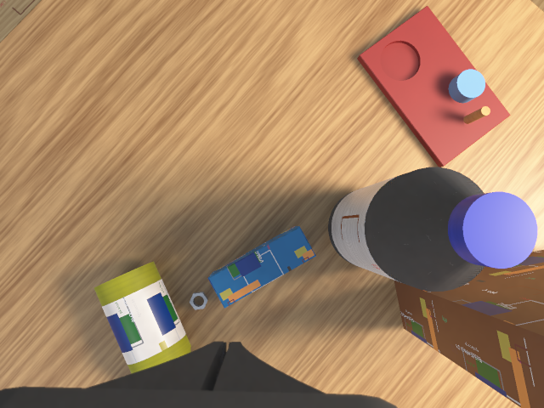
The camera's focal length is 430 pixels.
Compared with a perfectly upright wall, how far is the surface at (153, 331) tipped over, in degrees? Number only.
68

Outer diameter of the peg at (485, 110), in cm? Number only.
0.7

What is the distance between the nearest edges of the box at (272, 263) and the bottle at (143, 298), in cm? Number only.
3.6

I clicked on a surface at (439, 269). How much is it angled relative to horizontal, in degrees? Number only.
63

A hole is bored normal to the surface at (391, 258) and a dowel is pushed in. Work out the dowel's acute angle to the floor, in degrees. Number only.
27

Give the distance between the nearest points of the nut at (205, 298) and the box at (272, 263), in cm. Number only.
1.4

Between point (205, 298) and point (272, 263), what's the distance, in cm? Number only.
7.2

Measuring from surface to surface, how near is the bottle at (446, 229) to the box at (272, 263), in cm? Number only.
2.1

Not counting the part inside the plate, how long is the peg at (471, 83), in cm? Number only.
1.5

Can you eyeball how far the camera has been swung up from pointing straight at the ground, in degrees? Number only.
4

